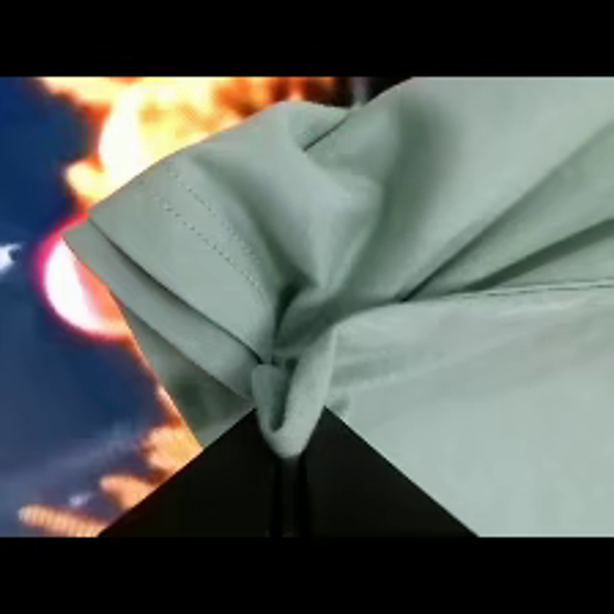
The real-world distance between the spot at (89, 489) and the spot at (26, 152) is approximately ten centimetres.
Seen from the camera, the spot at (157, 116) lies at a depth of seventeen centimetres.
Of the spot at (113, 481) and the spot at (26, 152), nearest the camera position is the spot at (26, 152).
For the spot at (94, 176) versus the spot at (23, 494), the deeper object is the spot at (23, 494).
